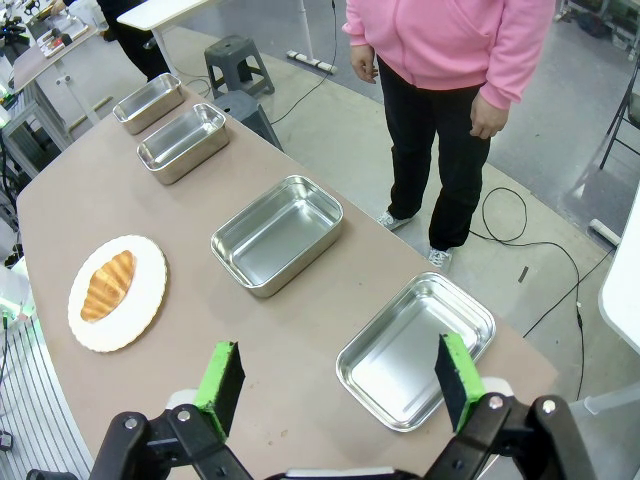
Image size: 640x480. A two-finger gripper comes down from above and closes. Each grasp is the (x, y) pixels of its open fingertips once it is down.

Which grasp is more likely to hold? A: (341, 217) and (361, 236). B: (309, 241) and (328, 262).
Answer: B

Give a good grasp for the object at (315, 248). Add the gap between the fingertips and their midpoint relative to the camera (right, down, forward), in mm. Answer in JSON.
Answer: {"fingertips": [[308, 240], [328, 264]], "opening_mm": 52, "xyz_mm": [-4, 8, 526]}

